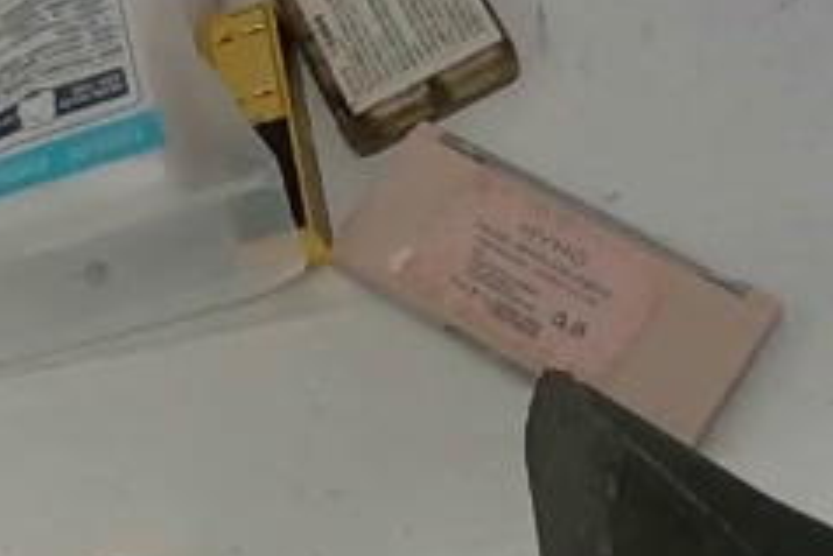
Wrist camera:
> To reach the flat palette at (554, 284), which vertical direction in the picture must the long packet at (85, 68) travel?
Down
> The long packet at (85, 68) stays put; if you carried the flat palette at (554, 284) there, would you move it right or left across the image?
Left
> Can you confirm whether the flat palette at (554, 284) is wider than 3.2 centimetres?
Yes
